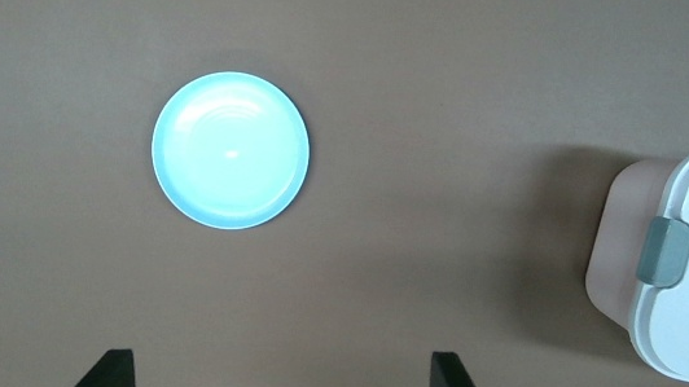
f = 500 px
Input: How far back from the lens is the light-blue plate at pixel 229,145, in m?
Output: 0.607 meters
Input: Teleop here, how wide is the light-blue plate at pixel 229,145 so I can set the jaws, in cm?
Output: 18.7 centimeters
